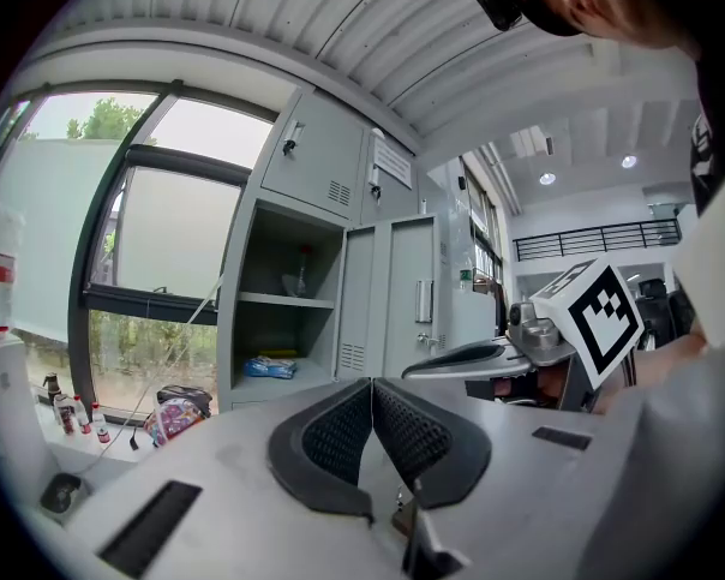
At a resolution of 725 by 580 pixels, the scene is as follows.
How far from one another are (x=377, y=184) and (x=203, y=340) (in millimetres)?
1179

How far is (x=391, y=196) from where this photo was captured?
2.037 ft

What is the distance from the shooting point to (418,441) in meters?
0.07

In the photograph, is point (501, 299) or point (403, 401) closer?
point (403, 401)

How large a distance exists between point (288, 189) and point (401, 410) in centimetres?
48.5

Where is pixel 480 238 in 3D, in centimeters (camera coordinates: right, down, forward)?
(253.8, -111.4, 340.5)

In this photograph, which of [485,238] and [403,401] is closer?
[403,401]

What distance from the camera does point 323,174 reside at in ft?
1.49

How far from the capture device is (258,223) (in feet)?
1.57

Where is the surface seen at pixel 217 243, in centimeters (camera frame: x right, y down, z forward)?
(-80.9, -26.1, 84.5)

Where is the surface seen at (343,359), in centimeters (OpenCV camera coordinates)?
(-4.8, 18.1, 45.0)

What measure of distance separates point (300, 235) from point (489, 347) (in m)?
0.60

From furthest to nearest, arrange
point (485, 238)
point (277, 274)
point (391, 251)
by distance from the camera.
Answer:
point (485, 238) > point (277, 274) > point (391, 251)

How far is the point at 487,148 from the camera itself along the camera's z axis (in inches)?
121.41

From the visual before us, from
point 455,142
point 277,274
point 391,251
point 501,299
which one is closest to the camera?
point 391,251

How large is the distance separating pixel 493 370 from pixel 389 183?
0.69 metres

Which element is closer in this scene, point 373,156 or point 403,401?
point 403,401

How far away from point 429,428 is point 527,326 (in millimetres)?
123

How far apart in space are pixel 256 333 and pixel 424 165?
202.6 cm

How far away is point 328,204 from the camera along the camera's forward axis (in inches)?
18.22

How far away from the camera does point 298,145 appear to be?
40.7 cm

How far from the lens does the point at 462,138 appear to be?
1178 millimetres

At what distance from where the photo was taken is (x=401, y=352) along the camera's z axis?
1.228ft
